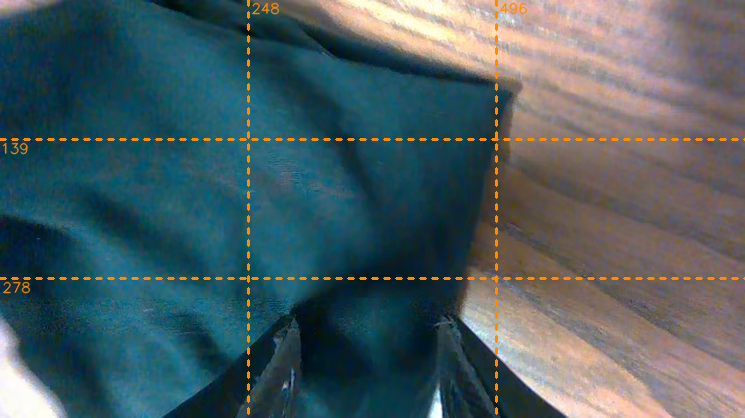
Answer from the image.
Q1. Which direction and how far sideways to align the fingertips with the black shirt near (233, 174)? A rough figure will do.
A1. Left 2 inches.

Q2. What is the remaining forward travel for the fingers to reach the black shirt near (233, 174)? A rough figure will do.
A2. 2 inches.

